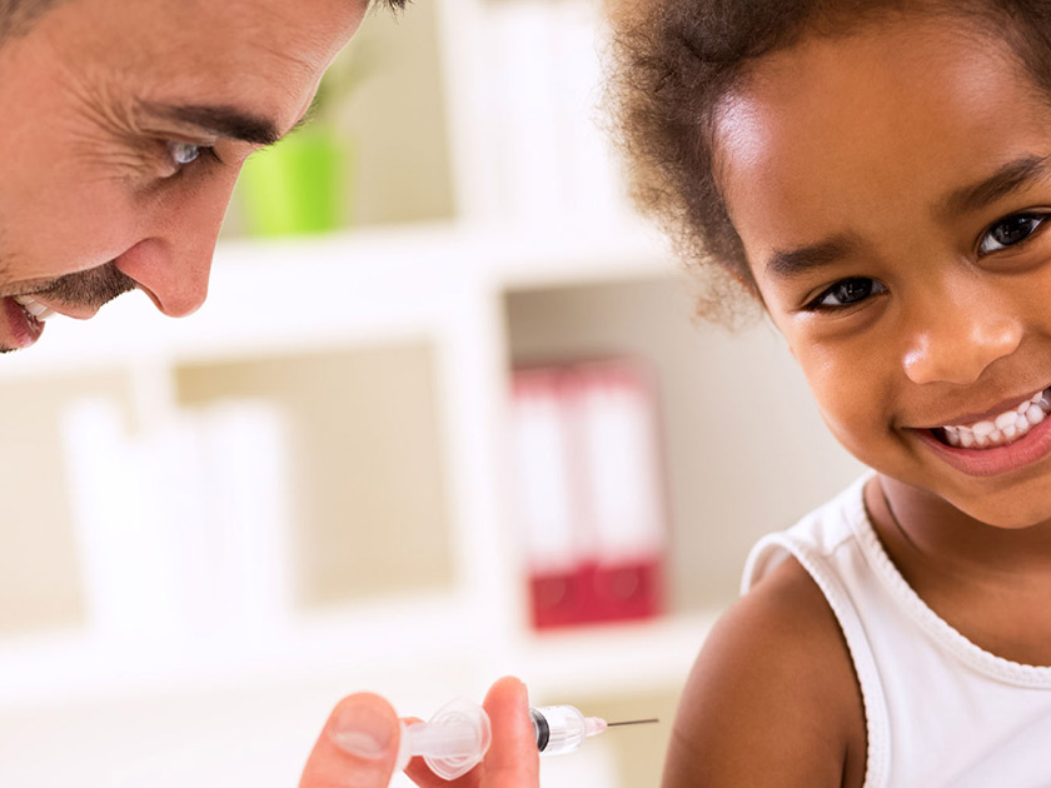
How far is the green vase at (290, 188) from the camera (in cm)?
266.4
